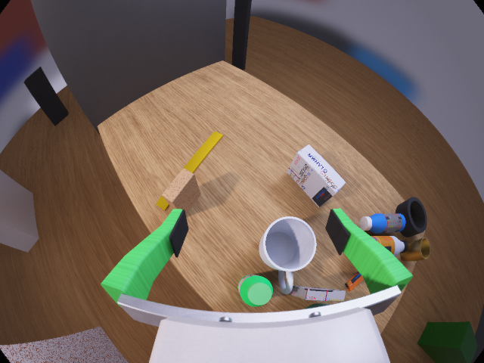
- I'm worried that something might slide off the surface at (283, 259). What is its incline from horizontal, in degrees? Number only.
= 1
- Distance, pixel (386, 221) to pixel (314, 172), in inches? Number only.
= 8.2
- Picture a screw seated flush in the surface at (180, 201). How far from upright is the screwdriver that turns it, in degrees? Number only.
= 90
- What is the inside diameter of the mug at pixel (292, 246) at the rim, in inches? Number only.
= 3.0
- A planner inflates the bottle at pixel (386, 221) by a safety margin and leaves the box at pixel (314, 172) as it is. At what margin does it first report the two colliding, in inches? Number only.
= 3.4
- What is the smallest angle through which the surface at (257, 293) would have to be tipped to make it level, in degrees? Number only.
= 0
